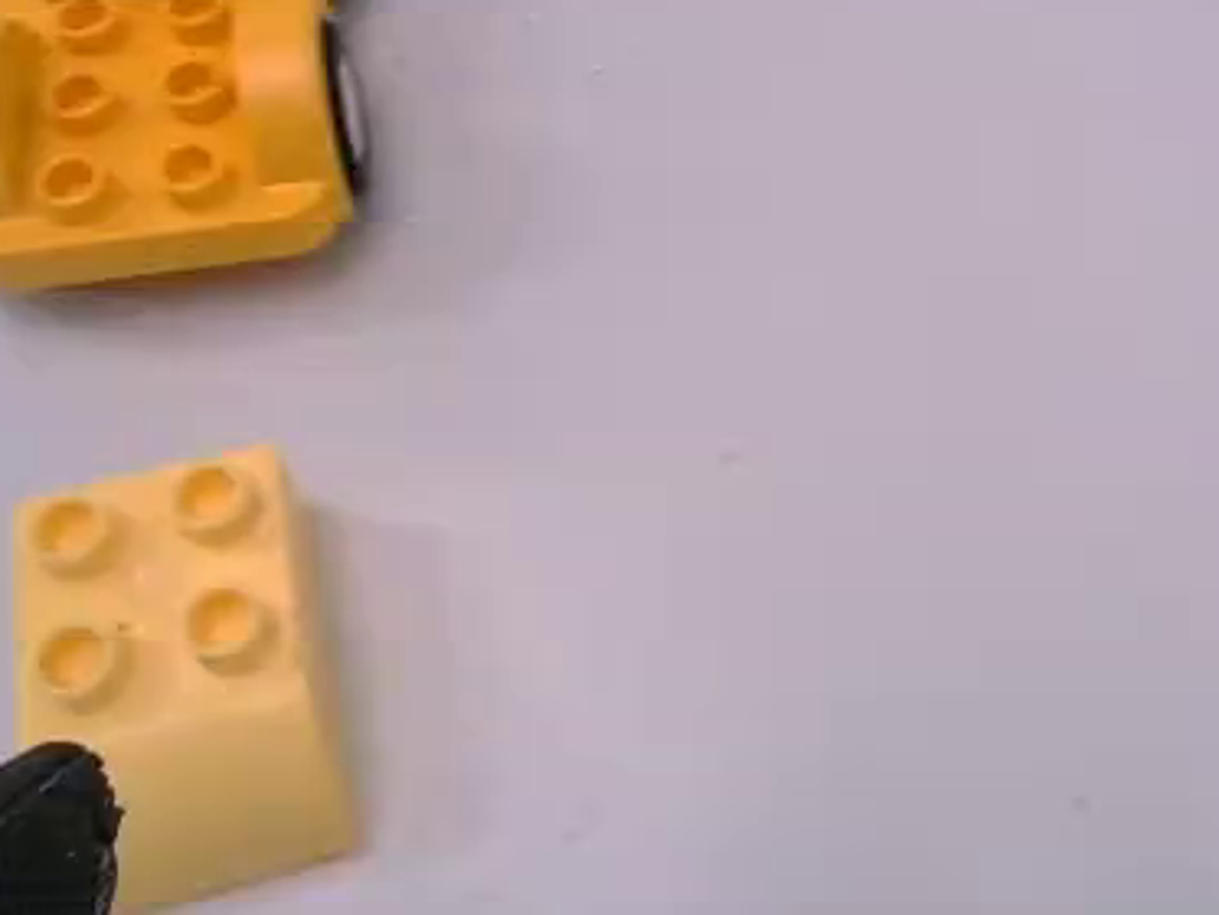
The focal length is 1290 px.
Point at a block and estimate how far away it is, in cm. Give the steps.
Position in the image: (181, 671)
Opposite edges: (132, 474), (216, 894)
Span in the image = √((216 − 132)² + (894 − 474)²) = 428 px
Actual span ≈ 5.1 cm
Depth = focal length × actual span ÷ span in the image = 1290 × 5.1 ÷ 428 = 15.4 cm
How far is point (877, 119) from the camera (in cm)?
22.0
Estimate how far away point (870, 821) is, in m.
0.160
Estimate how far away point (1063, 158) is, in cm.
21.8
